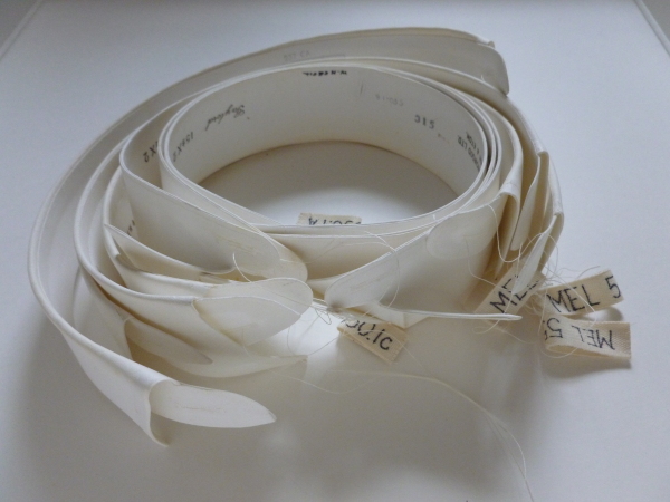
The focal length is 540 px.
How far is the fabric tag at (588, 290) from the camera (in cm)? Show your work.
Endpoints: (548, 305), (618, 285)
Physical size ≈ 3.3 cm
Apparent size = √((618 − 548)² + (305 − 285)²) = 73 px
Distance from the camera = focal length × physical size / apparent size = 540 × 3.3 / 73 = 24.4 cm
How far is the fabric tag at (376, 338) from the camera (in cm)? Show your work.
Endpoints: (341, 322), (396, 357)
Physical size ≈ 2.9 cm
Apparent size = √((396 − 341)² + (357 − 322)²) = 65 px
Distance from the camera = focal length × physical size / apparent size = 540 × 2.9 / 65 = 24.1 cm
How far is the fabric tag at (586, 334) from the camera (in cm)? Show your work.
Endpoints: (543, 332), (630, 341)
Physical size ≈ 3.8 cm
Apparent size = √((630 − 543)² + (341 − 332)²) = 87 px
Distance from the camera = focal length × physical size / apparent size = 540 × 3.8 / 87 = 23.6 cm
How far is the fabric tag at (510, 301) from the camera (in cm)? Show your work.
Endpoints: (476, 312), (543, 276)
Physical size ≈ 3.5 cm
Apparent size = √((543 − 476)² + (312 − 276)²) = 76 px
Distance from the camera = focal length × physical size / apparent size = 540 × 3.5 / 76 = 24.9 cm
